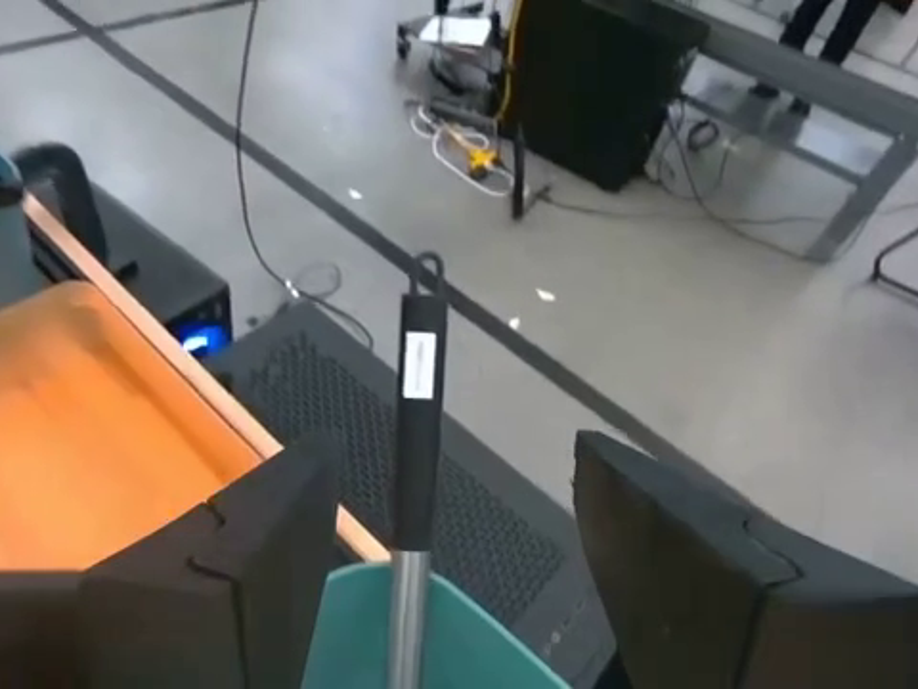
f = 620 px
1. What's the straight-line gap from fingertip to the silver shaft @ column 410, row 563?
Around 6.9 inches
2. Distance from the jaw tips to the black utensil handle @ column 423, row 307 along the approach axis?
Around 6.1 inches
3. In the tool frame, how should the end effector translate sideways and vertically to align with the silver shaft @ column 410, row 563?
Left: 0.4 inches / down: 4.9 inches
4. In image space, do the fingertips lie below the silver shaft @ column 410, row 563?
No
